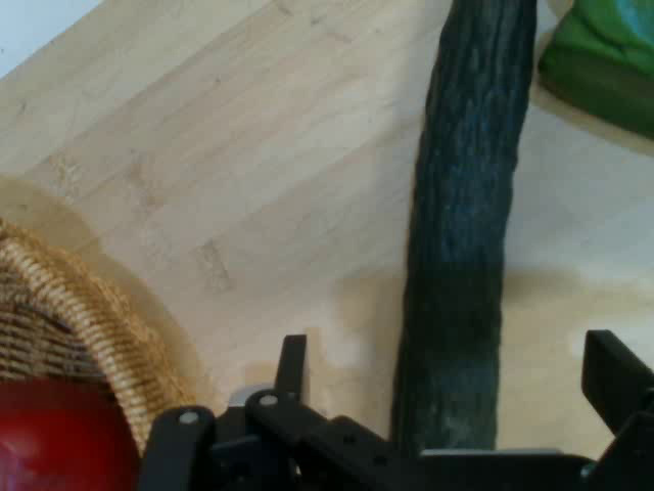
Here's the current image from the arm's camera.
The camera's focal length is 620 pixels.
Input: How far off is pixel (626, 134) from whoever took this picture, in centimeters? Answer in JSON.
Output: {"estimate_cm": 22.9}
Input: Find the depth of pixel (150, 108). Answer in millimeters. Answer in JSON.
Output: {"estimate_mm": 273}
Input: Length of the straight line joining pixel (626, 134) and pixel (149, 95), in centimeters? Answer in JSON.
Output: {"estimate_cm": 19.5}
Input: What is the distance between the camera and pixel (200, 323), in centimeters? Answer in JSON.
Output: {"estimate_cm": 26.8}
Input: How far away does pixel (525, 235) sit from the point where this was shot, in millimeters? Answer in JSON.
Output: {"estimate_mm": 238}
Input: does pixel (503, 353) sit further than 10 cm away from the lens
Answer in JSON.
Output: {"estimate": true}
